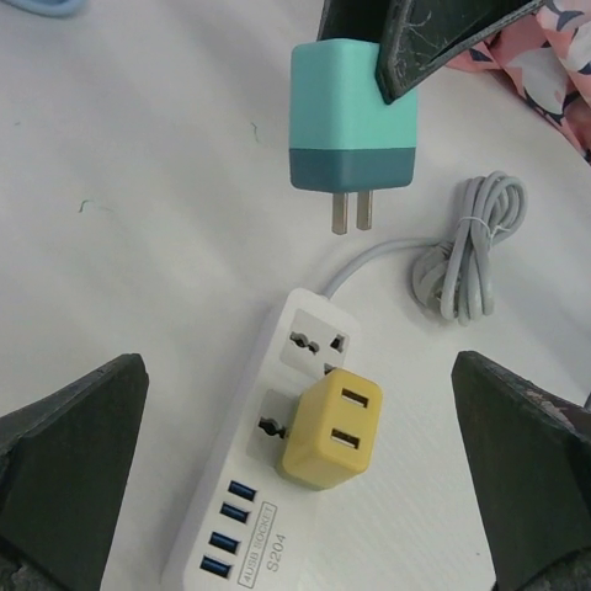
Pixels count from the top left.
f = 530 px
<question>Assuming the lens faces north, is the teal plug at (353, 134) west or east of the white power strip?</question>
<answer>east</answer>
<question>Which is horizontally closer to the right edge of the image, the teal plug at (353, 134) or the white power strip?</question>
<answer>the teal plug</answer>
